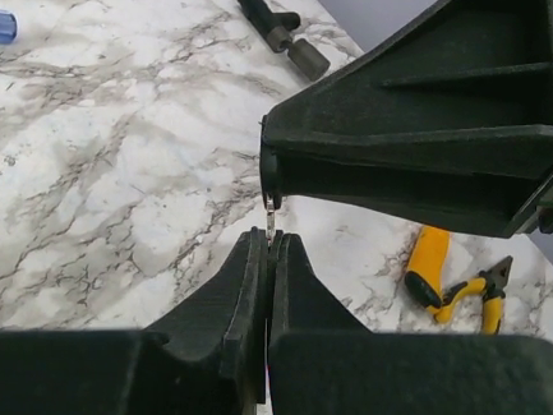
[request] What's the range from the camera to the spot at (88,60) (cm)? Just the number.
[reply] 40.6
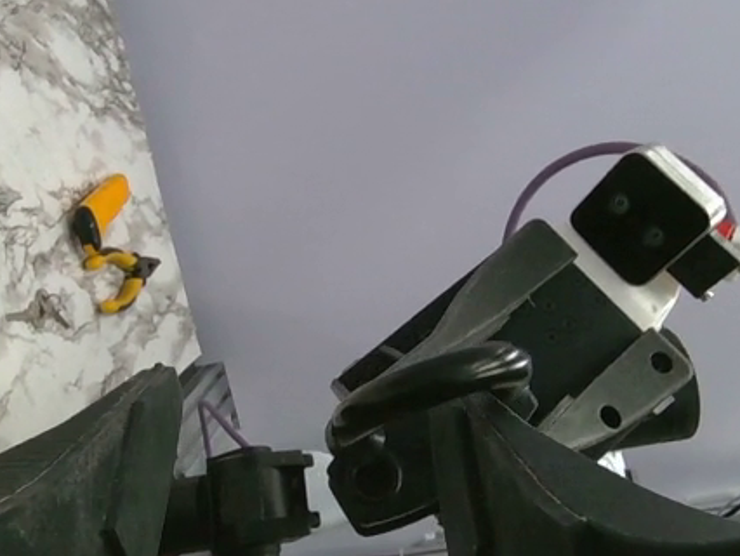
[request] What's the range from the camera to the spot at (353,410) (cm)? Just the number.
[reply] 13.2
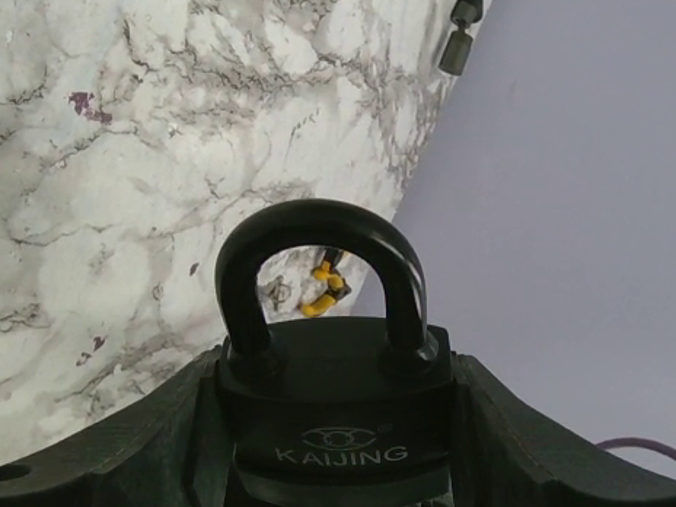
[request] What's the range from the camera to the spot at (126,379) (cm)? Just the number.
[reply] 35.4
